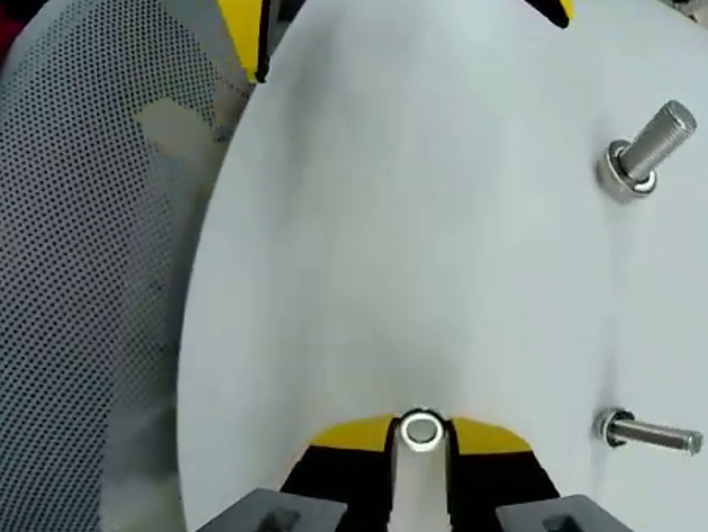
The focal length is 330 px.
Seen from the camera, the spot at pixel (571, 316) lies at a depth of 12.8 centimeters.
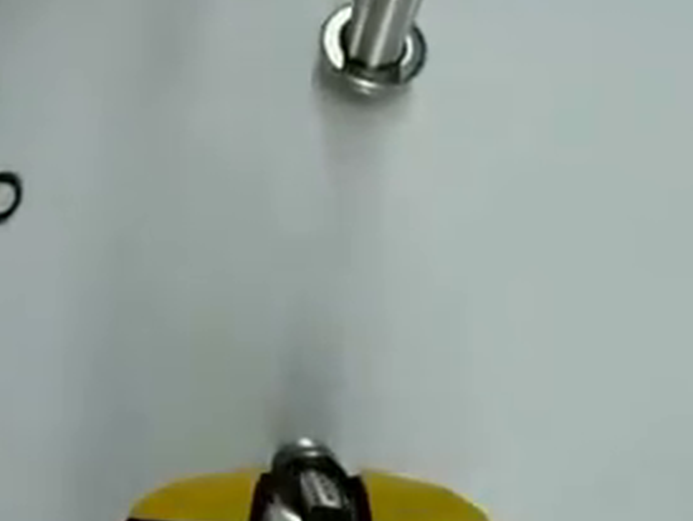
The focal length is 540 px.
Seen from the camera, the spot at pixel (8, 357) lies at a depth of 14.6 centimeters.
